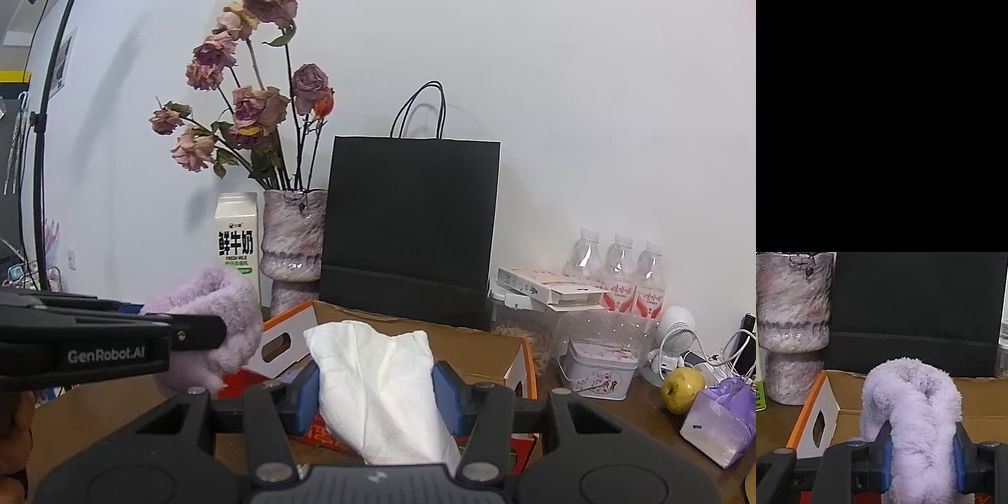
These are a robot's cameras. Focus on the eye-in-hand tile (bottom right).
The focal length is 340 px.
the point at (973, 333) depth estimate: 48.4 cm
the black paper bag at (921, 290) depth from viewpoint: 46.8 cm
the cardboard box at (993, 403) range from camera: 51.1 cm
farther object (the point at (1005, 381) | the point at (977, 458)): the point at (1005, 381)
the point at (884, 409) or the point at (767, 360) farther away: the point at (767, 360)
